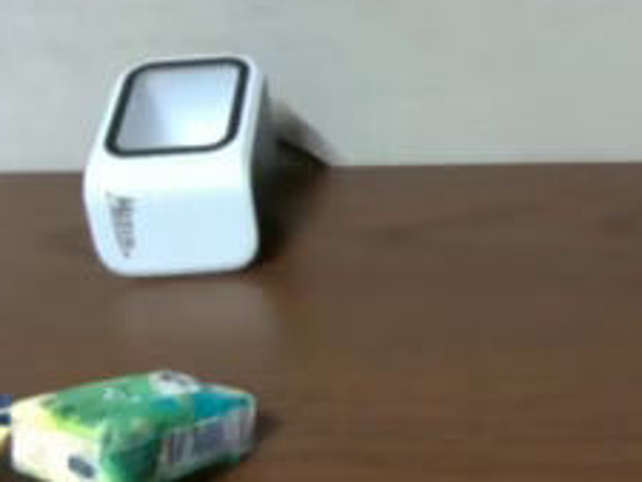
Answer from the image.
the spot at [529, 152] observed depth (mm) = 588
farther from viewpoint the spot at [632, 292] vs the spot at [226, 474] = spot at [632, 292]
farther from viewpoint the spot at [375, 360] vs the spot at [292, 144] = spot at [292, 144]
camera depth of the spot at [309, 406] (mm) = 405
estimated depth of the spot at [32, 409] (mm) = 352
